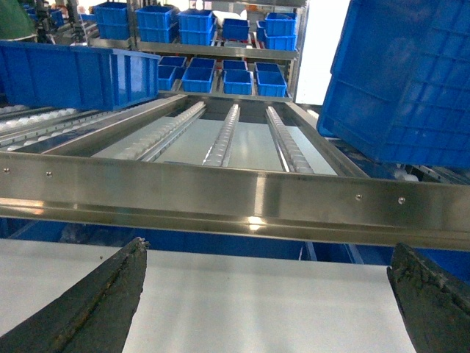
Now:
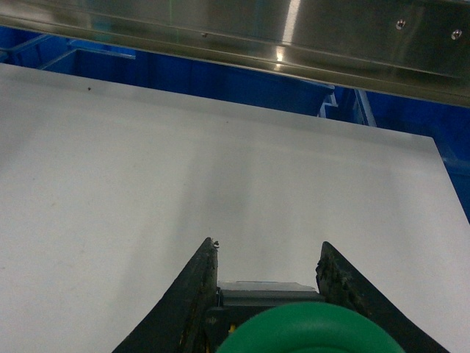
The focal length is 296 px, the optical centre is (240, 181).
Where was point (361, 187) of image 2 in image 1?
[358, 332]
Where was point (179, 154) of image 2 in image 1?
[185, 320]
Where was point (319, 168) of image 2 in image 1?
[316, 317]
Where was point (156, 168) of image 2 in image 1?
[165, 339]
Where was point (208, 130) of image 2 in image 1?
[209, 289]
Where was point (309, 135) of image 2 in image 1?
[301, 281]
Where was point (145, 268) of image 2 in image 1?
out of view
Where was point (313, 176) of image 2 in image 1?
[312, 327]
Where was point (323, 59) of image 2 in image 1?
[302, 224]
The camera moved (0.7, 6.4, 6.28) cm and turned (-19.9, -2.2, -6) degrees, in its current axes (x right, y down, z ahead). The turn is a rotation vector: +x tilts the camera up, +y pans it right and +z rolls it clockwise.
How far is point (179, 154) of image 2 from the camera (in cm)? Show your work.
Match in image 1: (185, 320)
Lens distortion: small
Corrected for the turn = (185, 320) rotated by (19.9, 2.2, 6) degrees = (193, 203)
Shift in y = 203 − 154 = 49 px
Pixels from centre = 203 − 181 = 22 px
Depth = (focal length × move down − pixels from centre × move ahead) / shift = (296 × 6.4 − 22 × 6.28) / 49 = (1894.4 − 138.16) / 49 = 1756.24 / 49 = 35.8 cm
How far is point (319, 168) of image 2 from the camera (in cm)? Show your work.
Match in image 1: (316, 317)
Lens distortion: small
Corrected for the turn = (316, 317) rotated by (19.9, 2.2, 6) degrees = (312, 214)
Shift in y = 214 − 168 = 46 px
Pixels from centre = 214 − 181 = 33 px
Depth = (focal length × move down − pixels from centre × move ahead) / shift = (296 × 6.4 − 33 × 6.28) / 46 = (1894.4 − 207.24) / 46 = 1687.16 / 46 = 36.7 cm
